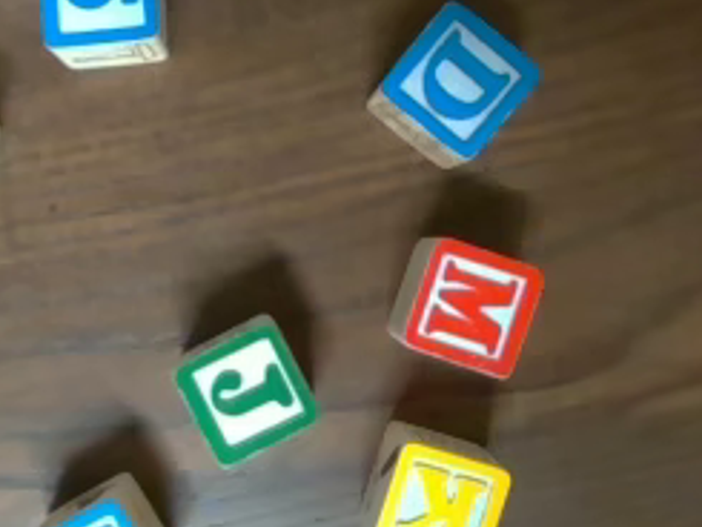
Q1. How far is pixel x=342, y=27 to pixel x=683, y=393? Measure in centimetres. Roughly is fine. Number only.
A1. 15

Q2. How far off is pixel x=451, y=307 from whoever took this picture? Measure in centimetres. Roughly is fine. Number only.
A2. 25

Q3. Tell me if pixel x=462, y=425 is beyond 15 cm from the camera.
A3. Yep.

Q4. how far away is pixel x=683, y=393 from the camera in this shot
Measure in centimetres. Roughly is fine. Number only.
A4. 29

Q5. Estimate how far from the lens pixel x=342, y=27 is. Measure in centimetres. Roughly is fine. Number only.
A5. 27

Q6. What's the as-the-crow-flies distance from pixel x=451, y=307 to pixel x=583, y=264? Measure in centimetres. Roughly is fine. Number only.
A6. 5

